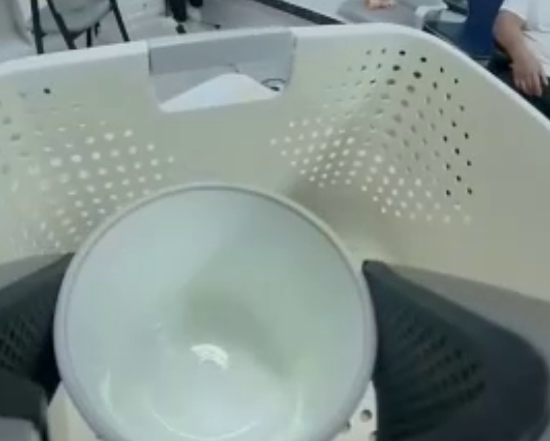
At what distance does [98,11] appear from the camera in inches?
43.69

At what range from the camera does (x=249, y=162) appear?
19.4 centimetres

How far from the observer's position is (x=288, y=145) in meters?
0.194

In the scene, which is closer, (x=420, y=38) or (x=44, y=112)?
(x=44, y=112)

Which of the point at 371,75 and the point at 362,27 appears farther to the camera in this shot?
the point at 371,75

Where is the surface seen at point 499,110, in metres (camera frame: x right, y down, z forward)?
(0.111, -0.045, 0.133)

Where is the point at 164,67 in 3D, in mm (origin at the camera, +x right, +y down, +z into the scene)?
(-49, -67, 121)

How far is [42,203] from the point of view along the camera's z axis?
0.480ft

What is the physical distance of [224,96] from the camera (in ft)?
1.079

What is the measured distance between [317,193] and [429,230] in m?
0.082

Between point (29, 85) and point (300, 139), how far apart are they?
0.507 ft

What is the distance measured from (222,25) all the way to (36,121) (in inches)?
91.39

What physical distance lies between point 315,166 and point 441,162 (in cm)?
8.3

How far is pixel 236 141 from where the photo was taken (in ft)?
0.576

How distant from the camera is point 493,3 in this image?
4.147ft

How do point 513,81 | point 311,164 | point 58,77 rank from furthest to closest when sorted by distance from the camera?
point 513,81, point 311,164, point 58,77

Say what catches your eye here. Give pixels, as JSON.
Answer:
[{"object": "white cup", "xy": [211, 332]}]

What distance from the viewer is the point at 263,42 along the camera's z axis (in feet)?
0.431
